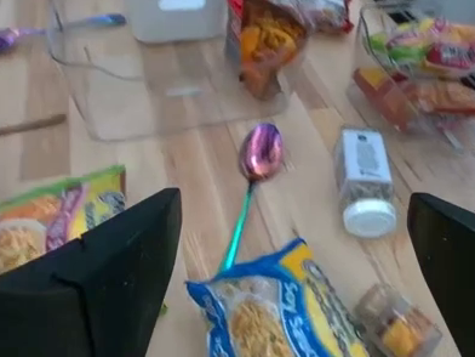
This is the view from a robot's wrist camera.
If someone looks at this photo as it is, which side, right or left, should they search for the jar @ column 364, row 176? right
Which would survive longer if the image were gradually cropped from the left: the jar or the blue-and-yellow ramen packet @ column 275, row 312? the jar
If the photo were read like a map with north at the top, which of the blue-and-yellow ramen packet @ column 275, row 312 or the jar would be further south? the blue-and-yellow ramen packet
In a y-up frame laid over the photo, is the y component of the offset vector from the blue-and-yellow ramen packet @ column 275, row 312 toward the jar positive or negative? positive
